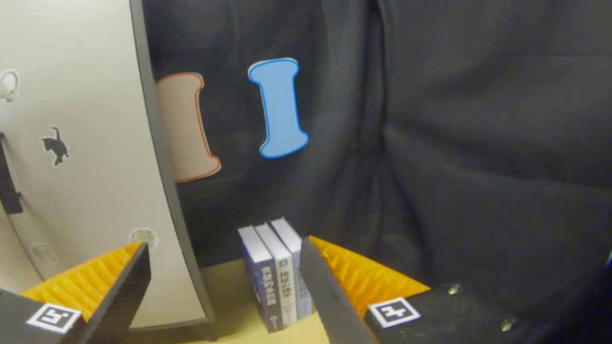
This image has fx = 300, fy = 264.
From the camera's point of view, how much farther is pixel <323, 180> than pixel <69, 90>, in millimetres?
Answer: 645 mm
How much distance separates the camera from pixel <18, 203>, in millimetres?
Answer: 250 mm
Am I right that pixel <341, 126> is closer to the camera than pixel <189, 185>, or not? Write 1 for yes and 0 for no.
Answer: 0
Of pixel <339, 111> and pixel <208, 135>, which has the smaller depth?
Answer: pixel <208, 135>
